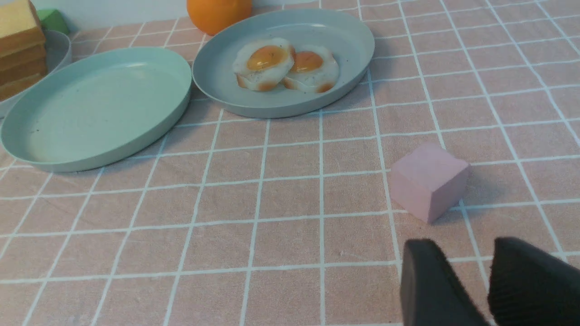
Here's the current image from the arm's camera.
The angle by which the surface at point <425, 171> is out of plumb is 87°.
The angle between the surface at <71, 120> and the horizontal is 1°.
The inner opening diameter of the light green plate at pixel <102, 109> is 18.1 cm.
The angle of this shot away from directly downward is 46°.
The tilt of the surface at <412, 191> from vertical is 0°.
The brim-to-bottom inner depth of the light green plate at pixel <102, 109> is 1.7 cm.
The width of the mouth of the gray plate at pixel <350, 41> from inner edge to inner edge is 17.8 cm.
